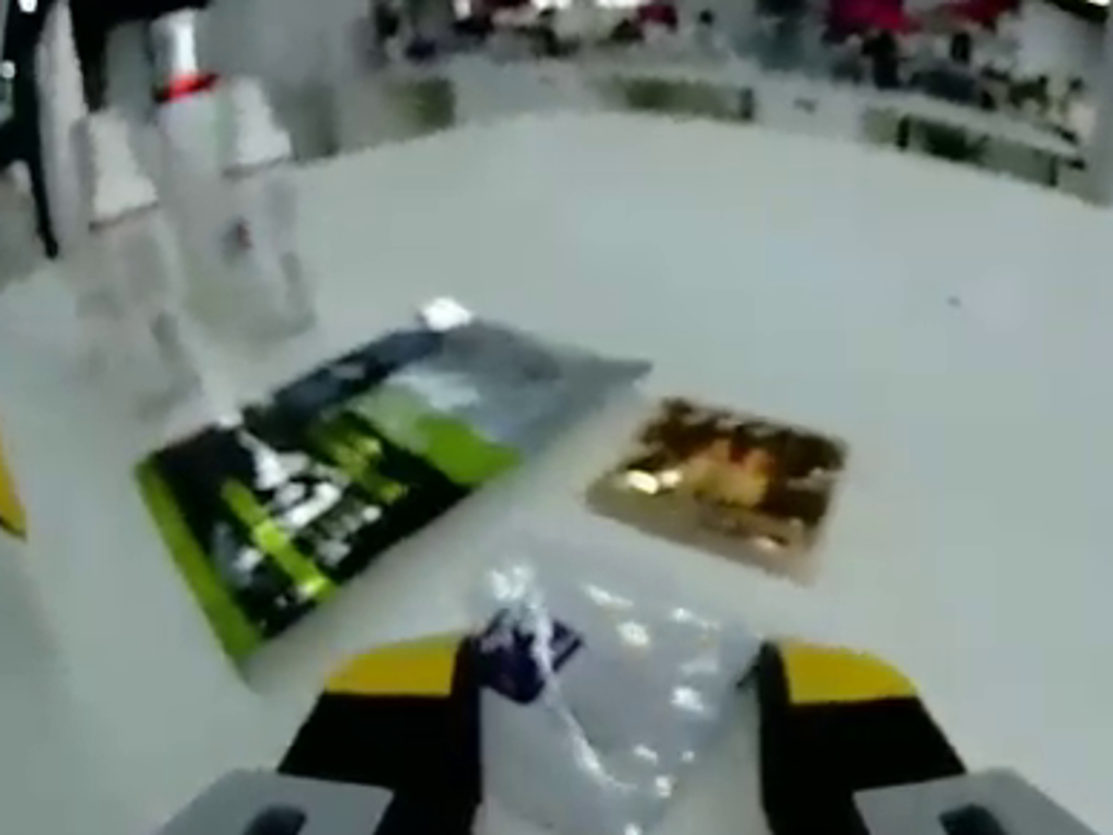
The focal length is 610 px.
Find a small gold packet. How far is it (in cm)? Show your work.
Position in the image: (738, 486)
Endpoints: (633, 449), (827, 512)
Size in the image = sqrt((827 - 633)^2 + (512 - 449)^2) = 204 px
Actual size ≈ 6.2 cm
Distance from the camera = focal length * actual size / size in the image = 610 * 6.2 / 204 = 18.5 cm
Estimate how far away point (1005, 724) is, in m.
0.101
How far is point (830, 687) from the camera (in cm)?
8.5
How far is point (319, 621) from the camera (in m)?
0.127
